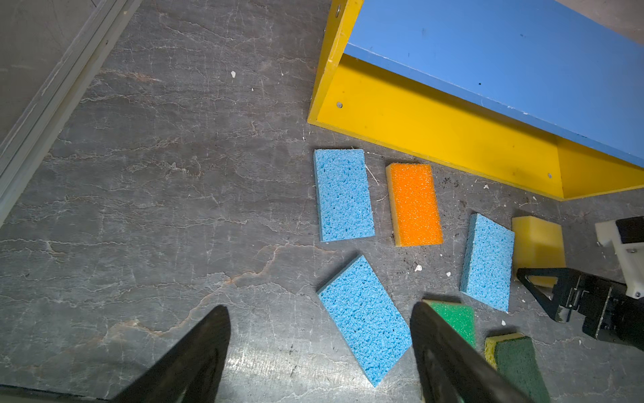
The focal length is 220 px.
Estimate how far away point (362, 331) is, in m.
0.28
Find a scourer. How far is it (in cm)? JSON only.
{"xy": [511, 349], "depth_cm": 31.2}
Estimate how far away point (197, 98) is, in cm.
30.8
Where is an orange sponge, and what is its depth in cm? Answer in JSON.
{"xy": [410, 179], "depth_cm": 33.7}
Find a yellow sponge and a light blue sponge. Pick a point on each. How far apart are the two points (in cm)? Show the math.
Yellow sponge: pixel (537, 234), depth ≈ 36.6 cm
Light blue sponge: pixel (490, 238), depth ≈ 35.6 cm
Offset across the image ≈ 8.5 cm
Depth offset = 36.6 − 35.6 = 1.0 cm
Total distance = √(offset across the image² + depth offset²) = √(8.5² + 1.0²) = 8.6 cm
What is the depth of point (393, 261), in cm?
32.3
